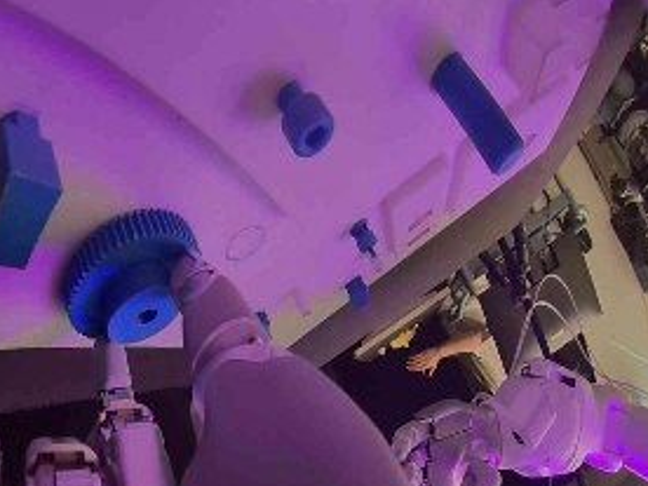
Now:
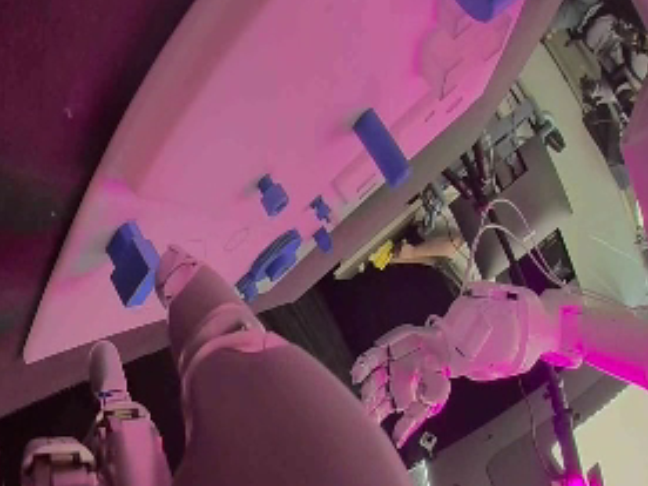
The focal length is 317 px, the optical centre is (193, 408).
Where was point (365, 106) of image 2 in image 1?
[450, 50]
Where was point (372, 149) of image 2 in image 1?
[461, 111]
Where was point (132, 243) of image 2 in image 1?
[6, 139]
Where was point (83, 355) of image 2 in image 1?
[16, 371]
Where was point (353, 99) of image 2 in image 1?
[439, 8]
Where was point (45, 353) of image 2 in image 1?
out of view
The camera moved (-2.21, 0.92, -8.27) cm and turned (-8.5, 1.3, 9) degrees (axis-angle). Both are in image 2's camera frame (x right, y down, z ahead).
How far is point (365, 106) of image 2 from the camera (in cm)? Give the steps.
Same point in image 1: (450, 50)
Lens distortion: too large to triangulate
Depth: about 12.7 cm
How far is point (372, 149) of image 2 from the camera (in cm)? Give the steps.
Same point in image 1: (461, 111)
Lens distortion: too large to triangulate
Depth: about 13.6 cm
